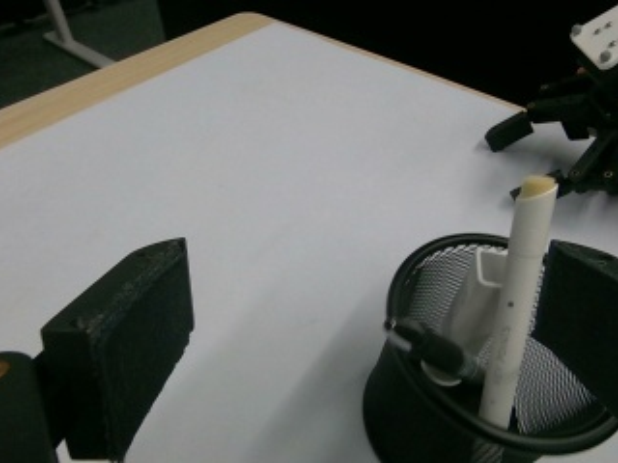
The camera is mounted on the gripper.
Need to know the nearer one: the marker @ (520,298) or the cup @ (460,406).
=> the cup
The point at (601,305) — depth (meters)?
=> 0.076 m
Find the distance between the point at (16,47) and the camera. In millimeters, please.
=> 1907 mm
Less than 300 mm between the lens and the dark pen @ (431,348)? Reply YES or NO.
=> YES
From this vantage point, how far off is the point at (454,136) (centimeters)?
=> 40.7 cm
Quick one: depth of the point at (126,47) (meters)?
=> 1.909 m
